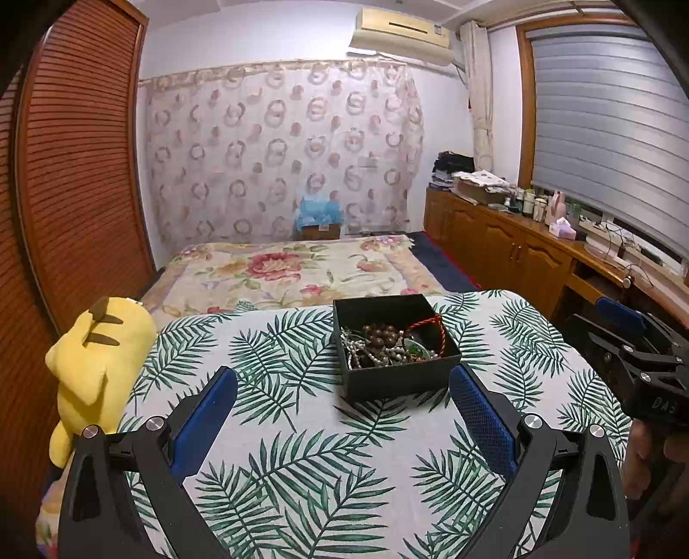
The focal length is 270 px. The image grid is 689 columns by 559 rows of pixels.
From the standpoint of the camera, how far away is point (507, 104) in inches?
54.86

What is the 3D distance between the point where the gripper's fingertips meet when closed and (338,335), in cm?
16.4

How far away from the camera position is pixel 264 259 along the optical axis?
49.92 inches

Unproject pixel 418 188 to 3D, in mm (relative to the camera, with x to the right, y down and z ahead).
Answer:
(677, -951, 2207)

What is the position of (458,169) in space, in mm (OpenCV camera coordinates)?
(944, -1019, 1866)

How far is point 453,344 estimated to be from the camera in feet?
0.909

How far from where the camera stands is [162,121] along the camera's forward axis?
1.375 metres

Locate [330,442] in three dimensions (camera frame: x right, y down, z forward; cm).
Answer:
(-1.3, 14.8, 23.1)

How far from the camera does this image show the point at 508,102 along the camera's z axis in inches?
54.38

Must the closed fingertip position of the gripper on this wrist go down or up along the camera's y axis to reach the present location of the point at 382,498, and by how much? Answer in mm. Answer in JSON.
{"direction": "down", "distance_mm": 146}

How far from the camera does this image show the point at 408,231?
7.487ft

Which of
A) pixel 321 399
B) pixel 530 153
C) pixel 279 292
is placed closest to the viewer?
pixel 321 399

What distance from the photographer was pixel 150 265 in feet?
3.489

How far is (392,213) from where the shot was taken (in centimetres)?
219.6

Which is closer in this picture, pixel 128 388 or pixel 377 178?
pixel 128 388

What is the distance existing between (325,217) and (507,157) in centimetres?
158.2

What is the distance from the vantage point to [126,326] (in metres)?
0.480

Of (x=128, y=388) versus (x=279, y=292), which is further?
(x=279, y=292)

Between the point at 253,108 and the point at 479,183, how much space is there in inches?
67.63

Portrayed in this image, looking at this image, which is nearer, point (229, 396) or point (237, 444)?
point (229, 396)

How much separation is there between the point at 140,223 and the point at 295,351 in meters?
1.172

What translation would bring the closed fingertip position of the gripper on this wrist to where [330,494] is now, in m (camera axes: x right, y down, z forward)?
(-0.012, 0.143, 0.053)

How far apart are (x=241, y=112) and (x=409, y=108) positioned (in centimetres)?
135.4

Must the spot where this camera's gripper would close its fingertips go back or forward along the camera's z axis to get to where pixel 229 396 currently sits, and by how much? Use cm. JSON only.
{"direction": "back", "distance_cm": 3.1}

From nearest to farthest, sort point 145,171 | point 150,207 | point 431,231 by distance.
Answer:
point 145,171 < point 150,207 < point 431,231

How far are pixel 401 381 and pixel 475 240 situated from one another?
1.710 meters

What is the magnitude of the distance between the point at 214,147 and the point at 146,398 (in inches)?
78.84
